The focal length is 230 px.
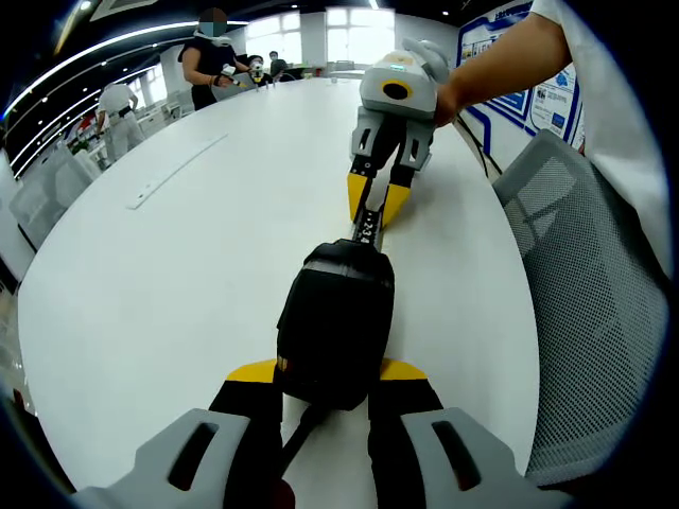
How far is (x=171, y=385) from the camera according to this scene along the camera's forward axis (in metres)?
0.119

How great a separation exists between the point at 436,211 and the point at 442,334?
0.156 m

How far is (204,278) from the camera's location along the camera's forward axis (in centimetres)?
18.5

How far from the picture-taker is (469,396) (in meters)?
0.120

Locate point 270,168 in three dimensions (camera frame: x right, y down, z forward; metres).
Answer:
(-0.100, -0.138, 0.315)

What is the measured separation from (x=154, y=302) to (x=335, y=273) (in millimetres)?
199

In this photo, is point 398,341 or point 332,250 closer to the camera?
point 332,250

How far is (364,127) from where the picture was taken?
211mm

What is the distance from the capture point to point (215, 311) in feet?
0.539

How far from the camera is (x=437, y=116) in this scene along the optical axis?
20.3cm

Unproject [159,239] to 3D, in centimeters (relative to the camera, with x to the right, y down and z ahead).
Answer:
(-22.2, -2.4, 21.9)

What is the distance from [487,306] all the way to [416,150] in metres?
0.173

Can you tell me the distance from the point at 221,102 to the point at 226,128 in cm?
76.5

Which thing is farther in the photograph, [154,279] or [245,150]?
[245,150]

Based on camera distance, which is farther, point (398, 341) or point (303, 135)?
point (303, 135)

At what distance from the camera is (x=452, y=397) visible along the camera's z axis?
12.1cm

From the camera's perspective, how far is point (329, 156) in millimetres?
337

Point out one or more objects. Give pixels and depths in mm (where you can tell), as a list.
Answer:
- grey mesh chair (594, 308)
- case (336, 323): 75 mm
